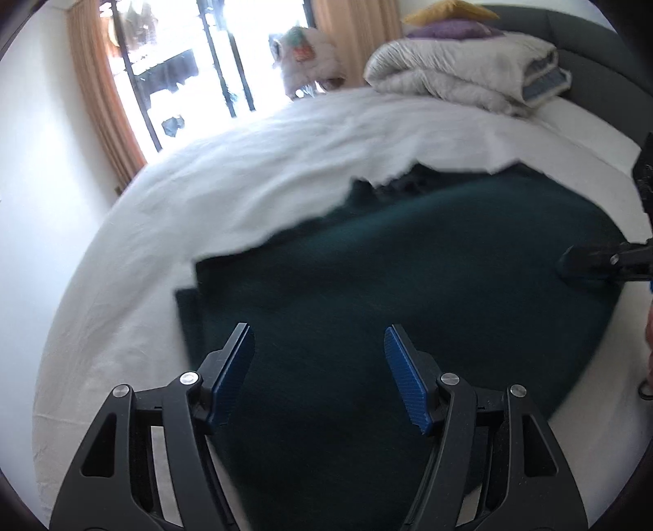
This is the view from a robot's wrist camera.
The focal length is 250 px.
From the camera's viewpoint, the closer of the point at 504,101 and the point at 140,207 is the point at 140,207.
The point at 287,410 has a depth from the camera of 140 mm.
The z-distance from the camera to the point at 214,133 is 929 mm.
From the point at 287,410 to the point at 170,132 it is 2724 mm.
